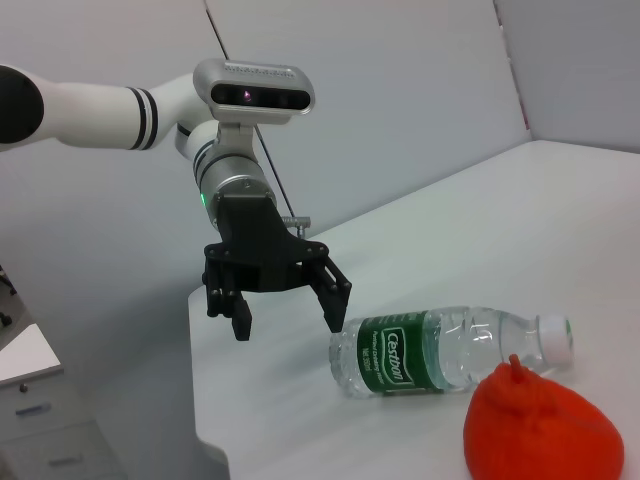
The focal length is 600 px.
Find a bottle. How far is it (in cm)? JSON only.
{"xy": [441, 351], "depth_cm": 43.3}
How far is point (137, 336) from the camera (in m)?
0.890
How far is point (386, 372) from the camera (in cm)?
44.8
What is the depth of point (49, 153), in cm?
79.1
